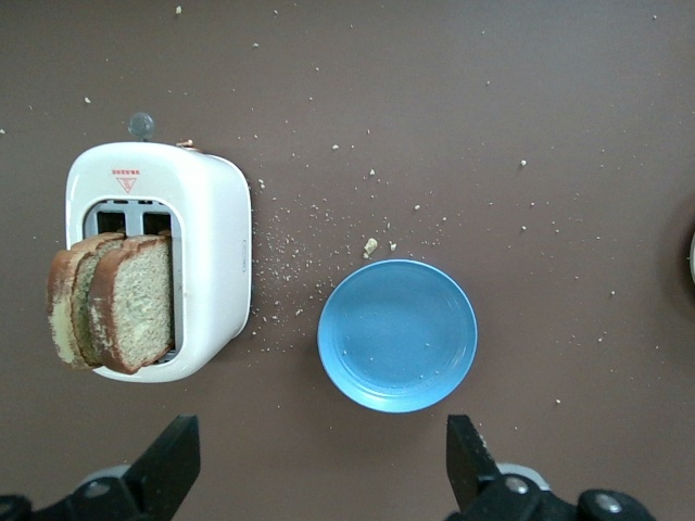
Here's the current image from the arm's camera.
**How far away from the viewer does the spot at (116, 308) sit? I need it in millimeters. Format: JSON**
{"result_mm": 312}

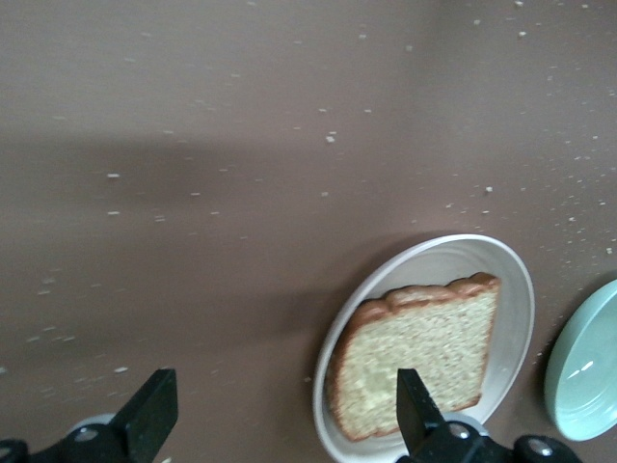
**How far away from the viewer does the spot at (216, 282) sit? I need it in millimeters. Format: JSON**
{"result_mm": 220}

